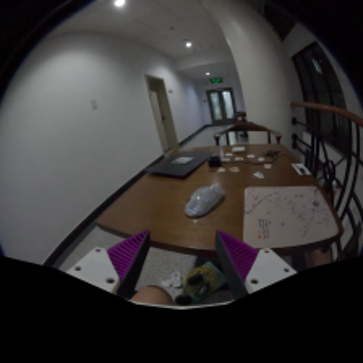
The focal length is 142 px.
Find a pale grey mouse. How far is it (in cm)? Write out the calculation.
Location: (204, 200)
Opposite edges: (195, 191), (211, 208)
Apparent size = √((211 − 195)² + (208 − 191)²) = 23 px
Physical size ≈ 4.3 cm
Depth = focal length × physical size ÷ apparent size = 142 × 4.3 ÷ 23 = 26.5 cm
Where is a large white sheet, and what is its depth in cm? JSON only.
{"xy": [279, 213], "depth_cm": 19.0}
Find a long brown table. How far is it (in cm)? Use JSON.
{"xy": [154, 203], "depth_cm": 30.4}
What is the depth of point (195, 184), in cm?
34.6
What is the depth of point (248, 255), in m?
0.090
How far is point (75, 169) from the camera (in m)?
1.141
